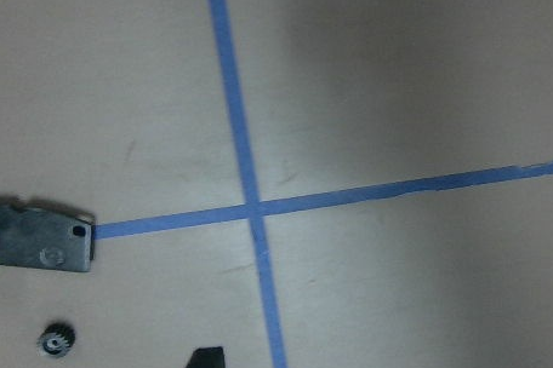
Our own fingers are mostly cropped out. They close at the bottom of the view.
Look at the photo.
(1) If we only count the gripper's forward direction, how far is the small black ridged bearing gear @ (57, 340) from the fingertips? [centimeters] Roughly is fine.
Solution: 21 cm.
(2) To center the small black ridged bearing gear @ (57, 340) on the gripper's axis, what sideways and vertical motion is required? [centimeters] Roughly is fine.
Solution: 21 cm left, 9 cm down.
